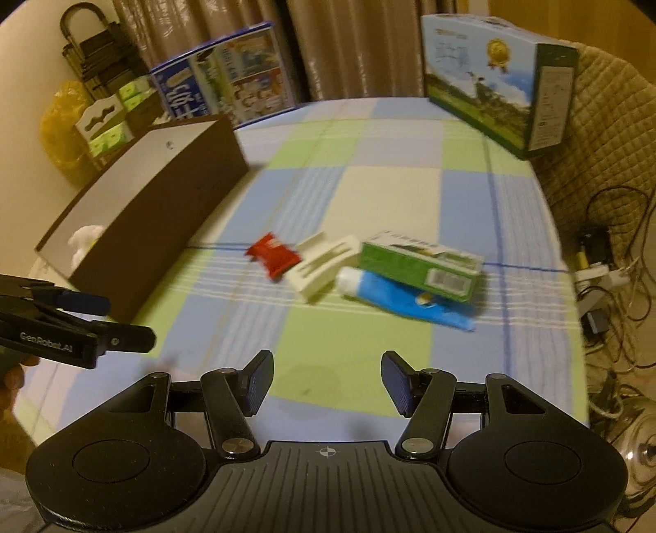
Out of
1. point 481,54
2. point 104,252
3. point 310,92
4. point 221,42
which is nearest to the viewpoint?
point 104,252

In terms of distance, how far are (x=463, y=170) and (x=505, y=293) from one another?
0.694 feet

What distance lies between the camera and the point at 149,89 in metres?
1.12

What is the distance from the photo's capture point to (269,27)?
1.456ft

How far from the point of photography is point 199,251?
404 mm

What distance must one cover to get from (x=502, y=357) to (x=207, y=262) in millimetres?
362

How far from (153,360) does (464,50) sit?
0.64m

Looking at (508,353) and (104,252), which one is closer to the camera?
(508,353)

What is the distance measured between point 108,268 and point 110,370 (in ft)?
0.43

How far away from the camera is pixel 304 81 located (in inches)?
54.16

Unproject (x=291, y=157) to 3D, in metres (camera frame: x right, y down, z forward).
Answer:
(-0.060, -0.215, 0.492)

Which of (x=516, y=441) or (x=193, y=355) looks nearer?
(x=516, y=441)

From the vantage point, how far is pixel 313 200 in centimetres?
41.3

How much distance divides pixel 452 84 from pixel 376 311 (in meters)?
0.45

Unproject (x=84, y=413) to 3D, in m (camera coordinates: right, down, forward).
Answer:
(-0.312, 0.168, 0.277)

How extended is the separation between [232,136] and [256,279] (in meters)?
0.25

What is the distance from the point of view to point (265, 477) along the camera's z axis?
0.05 m

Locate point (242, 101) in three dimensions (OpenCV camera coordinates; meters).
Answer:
(-0.183, -0.396, 0.569)

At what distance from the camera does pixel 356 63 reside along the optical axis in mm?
1191

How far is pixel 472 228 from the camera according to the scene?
0.33 metres

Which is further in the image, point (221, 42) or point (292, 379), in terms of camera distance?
point (221, 42)

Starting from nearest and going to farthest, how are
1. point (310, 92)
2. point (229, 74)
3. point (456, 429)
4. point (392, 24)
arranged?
point (456, 429) → point (229, 74) → point (392, 24) → point (310, 92)

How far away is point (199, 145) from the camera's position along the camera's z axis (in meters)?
0.38
